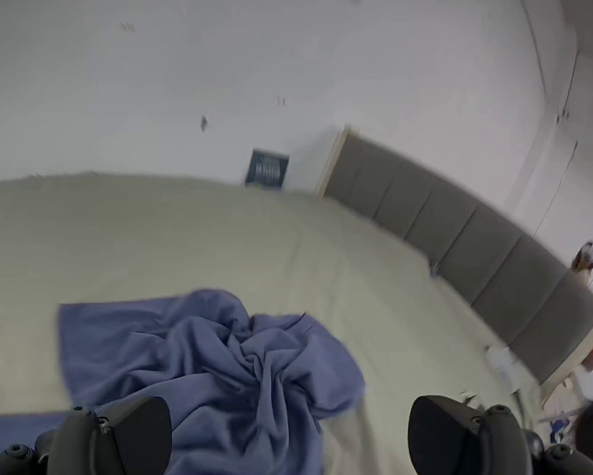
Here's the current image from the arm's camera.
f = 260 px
Q1. I'd like the distance from the camera to the surface at (164,236).
A1. Approximately 43.9 centimetres.

Q2. Which has more distance from the camera: the surface at (151,176) or the surface at (415,111)?
A2. The surface at (415,111).

Q3. Range to the surface at (277,116)?
A3. Approximately 98.5 centimetres.

Q4. Camera distance of the surface at (340,172)?
A4. Approximately 111.0 centimetres.

